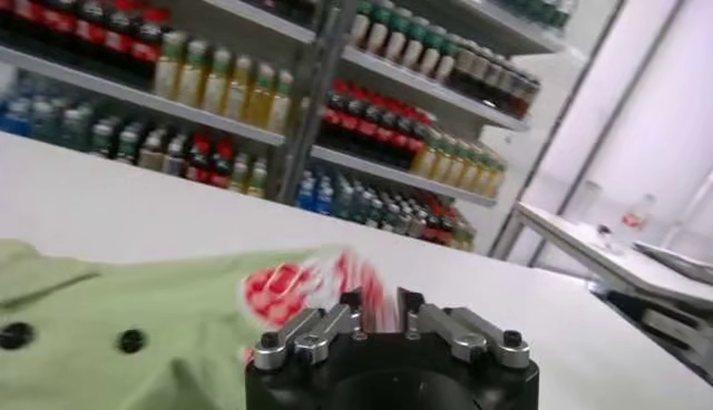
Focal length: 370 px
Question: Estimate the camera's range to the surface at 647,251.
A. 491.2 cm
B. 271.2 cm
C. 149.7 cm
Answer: C.

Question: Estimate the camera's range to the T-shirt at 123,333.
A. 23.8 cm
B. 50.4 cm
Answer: A.

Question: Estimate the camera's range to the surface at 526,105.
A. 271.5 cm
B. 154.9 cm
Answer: B.

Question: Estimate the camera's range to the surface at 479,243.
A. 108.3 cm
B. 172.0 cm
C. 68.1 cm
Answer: B.

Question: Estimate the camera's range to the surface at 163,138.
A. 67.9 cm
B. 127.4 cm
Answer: B.

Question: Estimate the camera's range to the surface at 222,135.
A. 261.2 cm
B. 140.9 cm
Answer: B.

